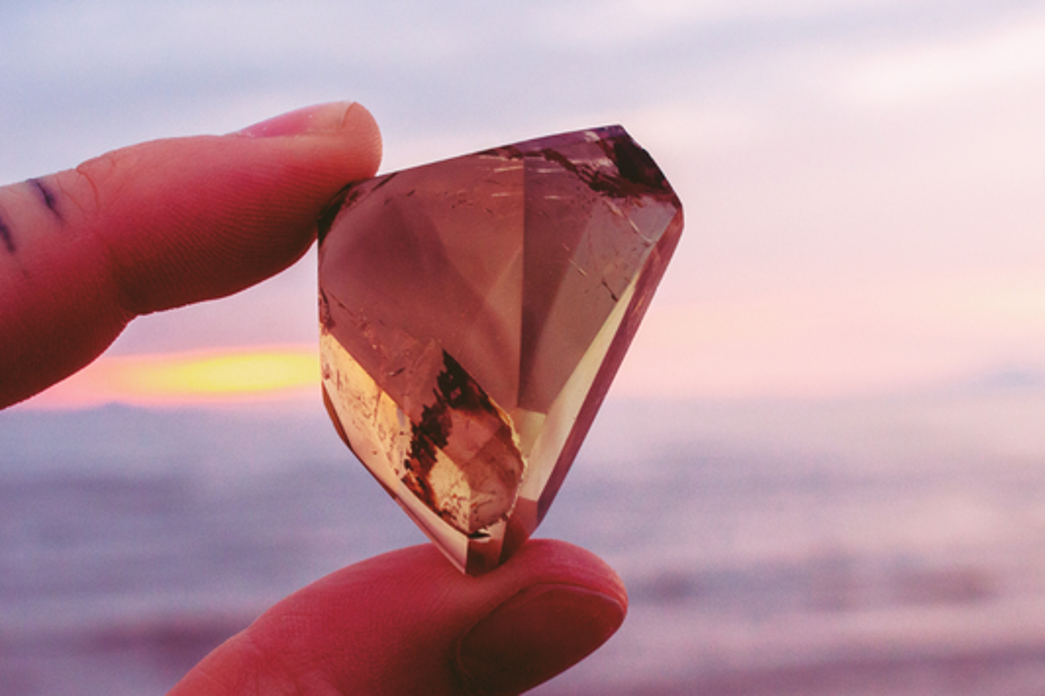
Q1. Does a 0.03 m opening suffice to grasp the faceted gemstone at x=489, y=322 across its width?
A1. no

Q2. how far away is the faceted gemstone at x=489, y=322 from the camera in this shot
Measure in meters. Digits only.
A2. 0.083

